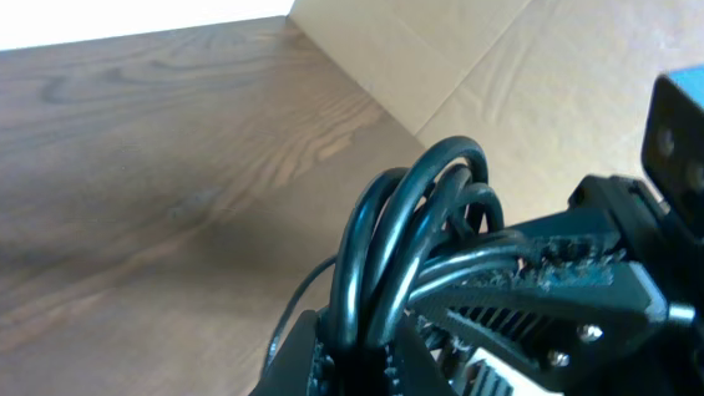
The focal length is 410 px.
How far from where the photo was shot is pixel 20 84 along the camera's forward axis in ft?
1.654

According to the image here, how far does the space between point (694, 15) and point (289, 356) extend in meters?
0.812

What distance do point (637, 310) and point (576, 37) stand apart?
2.328ft

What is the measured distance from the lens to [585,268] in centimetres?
13.7

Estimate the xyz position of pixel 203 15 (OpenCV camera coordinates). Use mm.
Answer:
(-277, -342, 753)

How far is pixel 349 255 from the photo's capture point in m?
0.080

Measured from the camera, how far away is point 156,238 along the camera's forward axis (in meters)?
0.474

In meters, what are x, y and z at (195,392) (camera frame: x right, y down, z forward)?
(-0.154, 0.192, 0.400)

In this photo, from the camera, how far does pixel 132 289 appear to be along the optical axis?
0.428 meters

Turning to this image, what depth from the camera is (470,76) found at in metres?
0.804

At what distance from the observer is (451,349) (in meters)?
0.169

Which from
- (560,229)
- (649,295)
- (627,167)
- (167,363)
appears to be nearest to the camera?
(649,295)

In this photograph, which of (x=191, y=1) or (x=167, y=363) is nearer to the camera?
(x=167, y=363)

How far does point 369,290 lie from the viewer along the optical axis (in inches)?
3.05

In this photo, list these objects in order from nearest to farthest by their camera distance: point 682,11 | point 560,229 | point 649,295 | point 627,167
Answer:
point 649,295
point 560,229
point 682,11
point 627,167

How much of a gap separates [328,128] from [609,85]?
0.504 meters

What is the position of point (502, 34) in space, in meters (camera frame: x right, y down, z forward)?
(0.282, -0.306, 0.744)

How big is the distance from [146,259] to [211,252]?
2.86 inches

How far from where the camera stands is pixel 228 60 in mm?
741

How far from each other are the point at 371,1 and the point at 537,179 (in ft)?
1.660

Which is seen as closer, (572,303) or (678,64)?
(572,303)

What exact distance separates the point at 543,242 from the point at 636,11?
27.27 inches

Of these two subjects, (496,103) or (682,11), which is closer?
(682,11)
